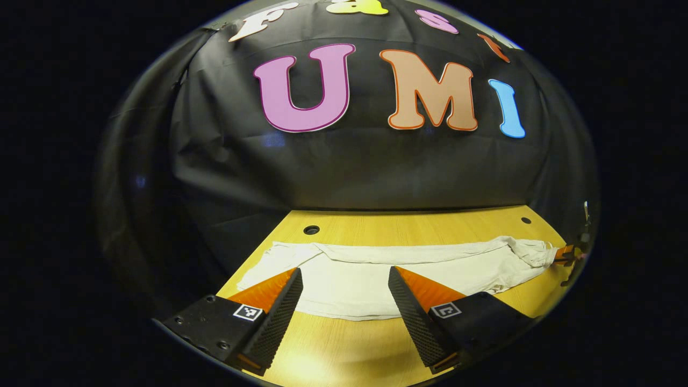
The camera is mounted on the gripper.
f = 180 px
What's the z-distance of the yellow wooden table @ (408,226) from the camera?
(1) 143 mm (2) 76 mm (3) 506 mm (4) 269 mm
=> (3)
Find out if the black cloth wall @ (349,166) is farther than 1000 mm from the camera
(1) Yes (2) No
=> (2)
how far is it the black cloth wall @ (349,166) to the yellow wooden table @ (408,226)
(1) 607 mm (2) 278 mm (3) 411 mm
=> (2)
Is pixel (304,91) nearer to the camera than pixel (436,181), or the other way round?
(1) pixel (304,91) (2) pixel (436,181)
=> (1)
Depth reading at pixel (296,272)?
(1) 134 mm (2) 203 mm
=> (1)
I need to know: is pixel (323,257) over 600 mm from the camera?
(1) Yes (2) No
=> (2)
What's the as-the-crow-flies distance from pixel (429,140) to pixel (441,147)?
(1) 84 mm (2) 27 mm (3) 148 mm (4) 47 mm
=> (4)
